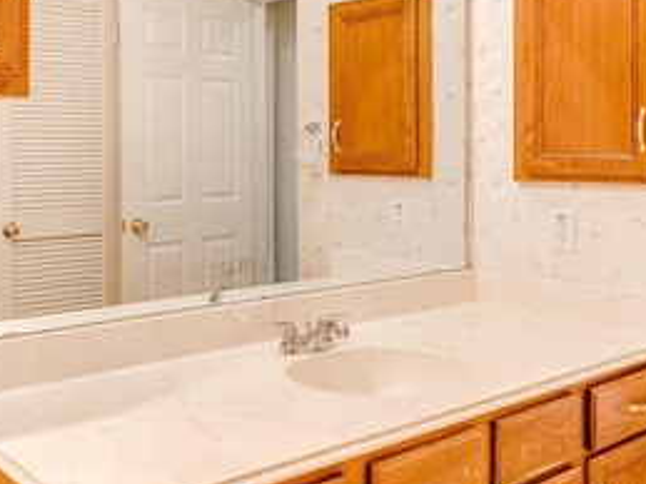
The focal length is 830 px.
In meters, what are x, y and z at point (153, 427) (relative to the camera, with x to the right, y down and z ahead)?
(-0.28, 0.30, 1.36)

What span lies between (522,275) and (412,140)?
476 millimetres

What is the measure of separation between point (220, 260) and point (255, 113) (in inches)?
14.3

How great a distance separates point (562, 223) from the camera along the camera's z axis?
2.40 m

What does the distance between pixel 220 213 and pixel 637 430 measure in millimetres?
1055

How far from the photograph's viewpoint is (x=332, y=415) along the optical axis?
58.1 inches

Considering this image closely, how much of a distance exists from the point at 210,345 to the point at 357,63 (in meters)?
0.88

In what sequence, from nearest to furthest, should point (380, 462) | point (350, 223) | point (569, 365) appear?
point (380, 462) < point (569, 365) < point (350, 223)

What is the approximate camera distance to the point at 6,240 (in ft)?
4.86

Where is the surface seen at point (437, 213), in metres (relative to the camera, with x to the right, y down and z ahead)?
(0.31, -0.09, 2.46)

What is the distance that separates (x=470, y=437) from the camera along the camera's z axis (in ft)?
5.28

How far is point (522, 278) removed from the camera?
2.47 metres

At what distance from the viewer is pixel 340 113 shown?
219 centimetres

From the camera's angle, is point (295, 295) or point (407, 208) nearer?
point (295, 295)

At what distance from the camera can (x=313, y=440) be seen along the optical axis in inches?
53.1

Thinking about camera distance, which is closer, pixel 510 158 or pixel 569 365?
pixel 569 365

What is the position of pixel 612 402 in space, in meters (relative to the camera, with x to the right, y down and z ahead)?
(0.60, 0.34, 2.01)

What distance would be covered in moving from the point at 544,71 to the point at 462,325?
73 centimetres

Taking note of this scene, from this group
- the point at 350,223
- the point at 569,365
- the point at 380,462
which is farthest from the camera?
the point at 350,223

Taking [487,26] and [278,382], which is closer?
[278,382]

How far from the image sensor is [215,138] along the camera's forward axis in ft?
6.11

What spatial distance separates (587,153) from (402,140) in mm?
456

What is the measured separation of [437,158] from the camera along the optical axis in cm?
246
